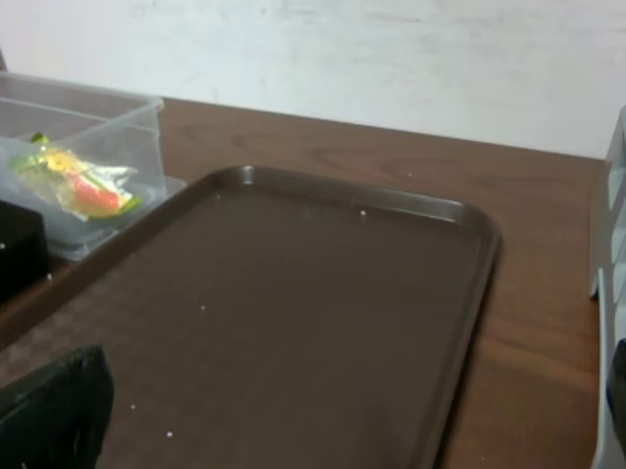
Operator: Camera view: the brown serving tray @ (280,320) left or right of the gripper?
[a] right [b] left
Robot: b
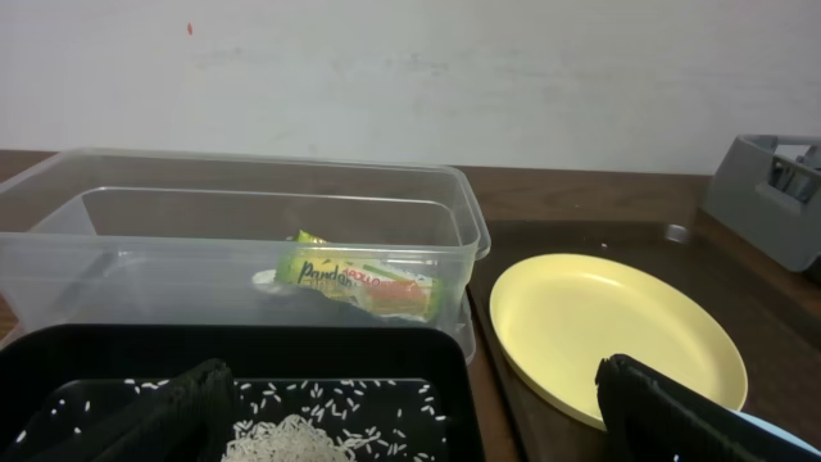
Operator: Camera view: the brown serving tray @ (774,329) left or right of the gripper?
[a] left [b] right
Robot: b
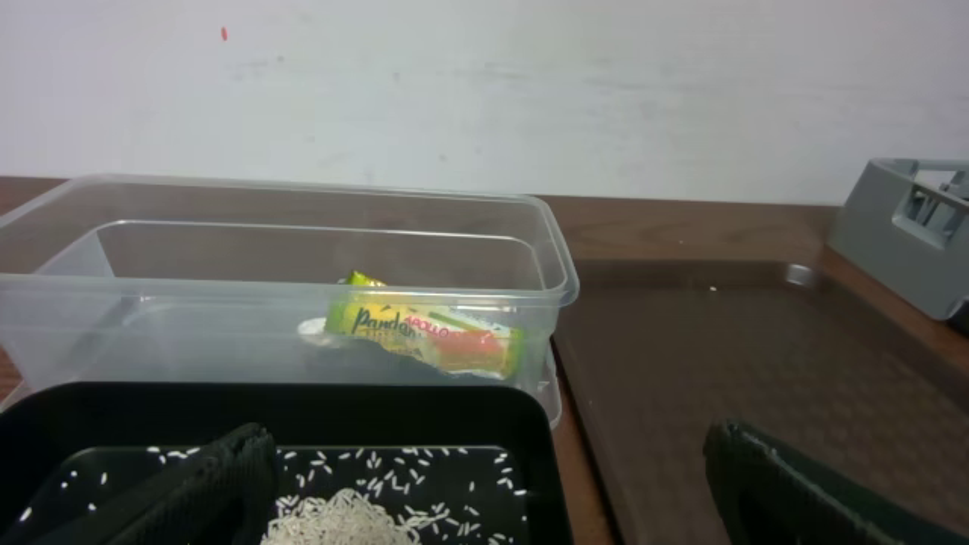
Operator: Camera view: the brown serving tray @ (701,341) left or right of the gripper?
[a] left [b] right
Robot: b
